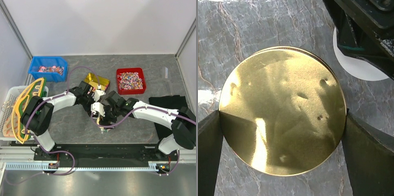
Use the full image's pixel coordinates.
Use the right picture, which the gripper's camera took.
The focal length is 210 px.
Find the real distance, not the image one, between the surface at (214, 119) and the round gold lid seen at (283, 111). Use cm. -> 4.2 centimeters.
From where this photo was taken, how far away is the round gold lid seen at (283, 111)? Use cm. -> 13.2 centimeters.
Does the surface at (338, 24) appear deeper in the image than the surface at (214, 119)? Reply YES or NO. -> YES.
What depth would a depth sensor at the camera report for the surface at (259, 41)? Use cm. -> 20.3 centimeters.
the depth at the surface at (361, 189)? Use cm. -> 11.4 centimeters.
